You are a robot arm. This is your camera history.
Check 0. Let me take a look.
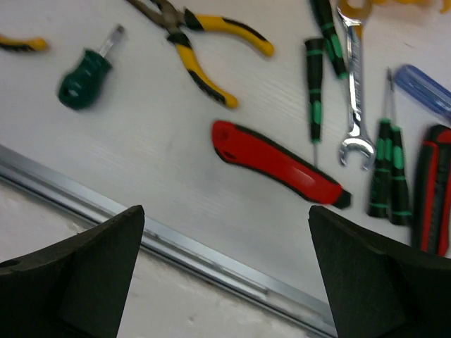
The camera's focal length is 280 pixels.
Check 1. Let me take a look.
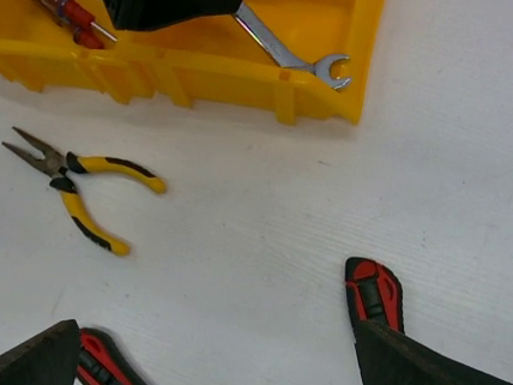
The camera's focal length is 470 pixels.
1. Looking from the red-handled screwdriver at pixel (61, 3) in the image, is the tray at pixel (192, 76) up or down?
down
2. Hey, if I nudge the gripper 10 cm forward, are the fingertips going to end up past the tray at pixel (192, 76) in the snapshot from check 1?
no
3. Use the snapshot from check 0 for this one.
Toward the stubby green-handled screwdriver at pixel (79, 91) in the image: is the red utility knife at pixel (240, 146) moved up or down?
up
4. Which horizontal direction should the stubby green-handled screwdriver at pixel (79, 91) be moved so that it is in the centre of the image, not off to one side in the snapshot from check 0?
right
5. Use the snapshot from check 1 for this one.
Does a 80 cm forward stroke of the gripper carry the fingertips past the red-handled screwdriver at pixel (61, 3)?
yes
